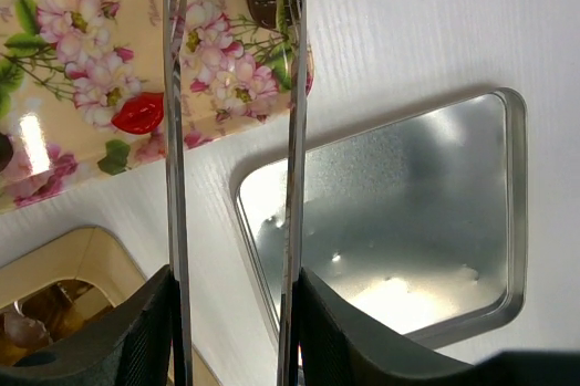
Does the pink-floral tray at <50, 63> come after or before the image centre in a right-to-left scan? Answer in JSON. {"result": "after"}
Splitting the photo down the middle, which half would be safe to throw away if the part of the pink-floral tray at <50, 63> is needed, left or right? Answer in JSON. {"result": "right"}
